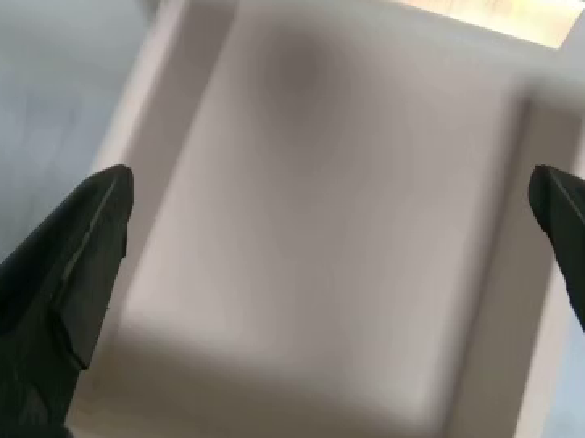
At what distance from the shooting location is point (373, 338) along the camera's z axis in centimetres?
49.7

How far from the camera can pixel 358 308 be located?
501 millimetres

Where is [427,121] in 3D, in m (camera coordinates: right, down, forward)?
(0.126, -0.091, 0.490)

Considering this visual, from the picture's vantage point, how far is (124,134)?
1.245 ft

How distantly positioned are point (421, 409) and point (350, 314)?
10.6 cm

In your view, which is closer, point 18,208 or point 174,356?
point 174,356

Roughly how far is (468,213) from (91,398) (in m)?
0.387

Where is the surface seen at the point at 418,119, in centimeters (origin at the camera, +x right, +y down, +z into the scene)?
(11.8, -9.3, 49.1)

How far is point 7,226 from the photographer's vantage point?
0.889 m

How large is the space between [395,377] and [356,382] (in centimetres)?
3.6

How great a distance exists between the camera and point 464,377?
489mm

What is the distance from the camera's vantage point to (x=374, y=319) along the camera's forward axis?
50.0 cm

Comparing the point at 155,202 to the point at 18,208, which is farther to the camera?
the point at 18,208

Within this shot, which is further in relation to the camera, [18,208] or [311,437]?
[18,208]

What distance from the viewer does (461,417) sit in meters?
0.470

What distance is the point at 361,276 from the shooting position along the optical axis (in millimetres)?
505

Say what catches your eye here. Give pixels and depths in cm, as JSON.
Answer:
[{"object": "drawer", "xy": [331, 290], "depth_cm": 50.5}]
